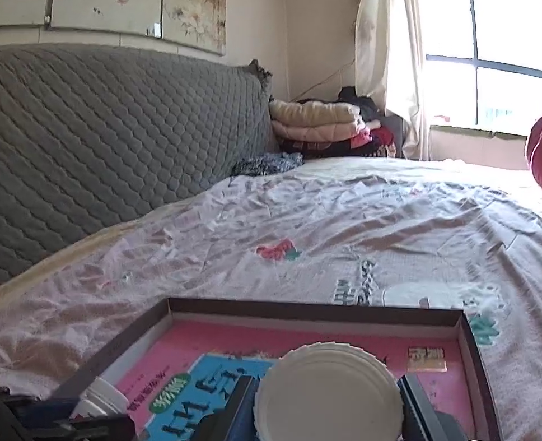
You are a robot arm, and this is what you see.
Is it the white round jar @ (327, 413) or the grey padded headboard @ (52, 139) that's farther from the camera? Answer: The grey padded headboard
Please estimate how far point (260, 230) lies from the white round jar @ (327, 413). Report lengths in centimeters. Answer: 54.4 centimeters
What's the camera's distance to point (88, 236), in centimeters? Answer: 79.2 centimeters
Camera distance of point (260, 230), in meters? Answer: 0.637 meters
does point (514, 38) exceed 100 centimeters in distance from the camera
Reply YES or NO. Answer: YES
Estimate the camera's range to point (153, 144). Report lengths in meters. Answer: 1.058 meters
